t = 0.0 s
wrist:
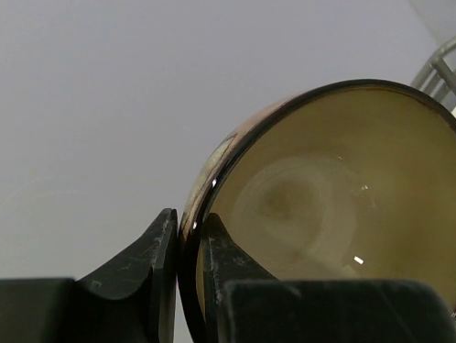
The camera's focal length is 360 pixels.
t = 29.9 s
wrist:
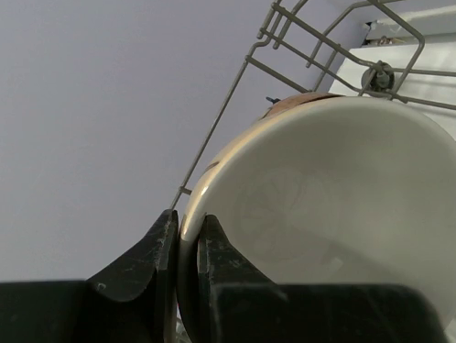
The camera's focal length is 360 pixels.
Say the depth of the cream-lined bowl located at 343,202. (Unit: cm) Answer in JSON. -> {"result_cm": 16.9}
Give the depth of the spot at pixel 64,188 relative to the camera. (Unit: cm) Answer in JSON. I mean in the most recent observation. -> {"result_cm": 46.1}
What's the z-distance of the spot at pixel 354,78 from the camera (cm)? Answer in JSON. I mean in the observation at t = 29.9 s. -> {"result_cm": 44.3}
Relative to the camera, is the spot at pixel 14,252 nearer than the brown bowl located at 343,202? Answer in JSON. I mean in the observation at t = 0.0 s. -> {"result": false}
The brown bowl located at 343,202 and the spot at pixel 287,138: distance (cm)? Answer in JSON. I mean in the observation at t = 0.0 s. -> {"result_cm": 5.0}
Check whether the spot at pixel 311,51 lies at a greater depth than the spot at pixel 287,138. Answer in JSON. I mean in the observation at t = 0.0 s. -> {"result": true}
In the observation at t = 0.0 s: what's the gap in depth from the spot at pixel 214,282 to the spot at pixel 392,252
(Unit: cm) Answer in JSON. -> {"result_cm": 9.7}
